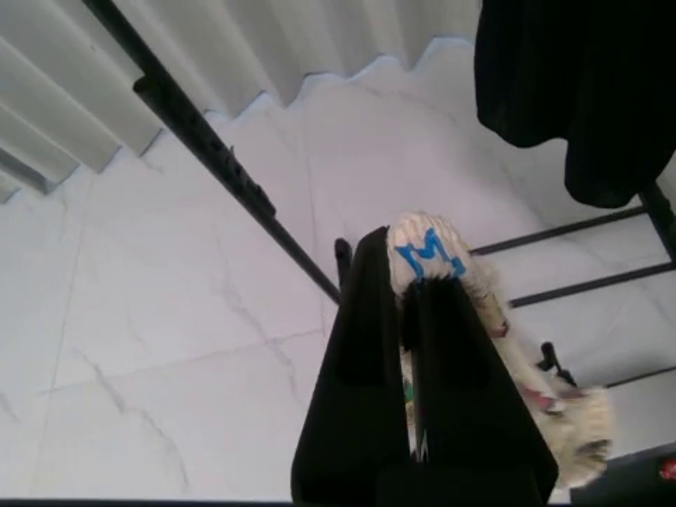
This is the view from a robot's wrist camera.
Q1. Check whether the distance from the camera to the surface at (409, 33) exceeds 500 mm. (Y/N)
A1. Y

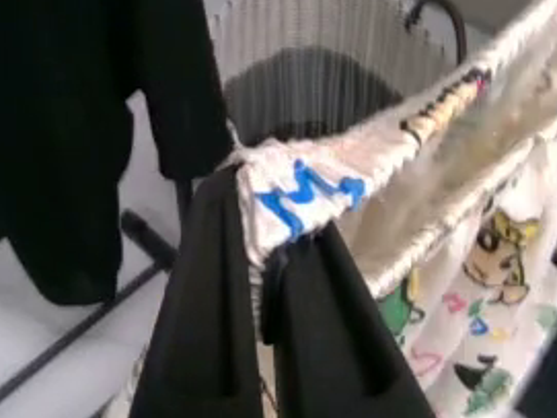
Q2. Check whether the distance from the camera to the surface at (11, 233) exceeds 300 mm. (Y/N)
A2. Y

